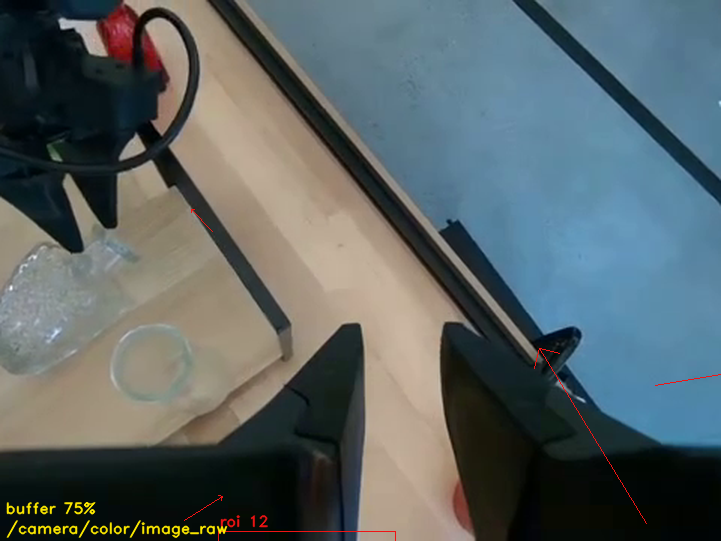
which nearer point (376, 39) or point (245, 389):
point (245, 389)
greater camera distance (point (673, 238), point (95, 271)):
point (673, 238)
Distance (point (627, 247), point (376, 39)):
105.8 cm
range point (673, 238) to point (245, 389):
156.2 cm
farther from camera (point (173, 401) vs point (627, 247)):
point (627, 247)
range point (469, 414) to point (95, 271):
44.2 cm
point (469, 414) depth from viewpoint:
8.4 cm
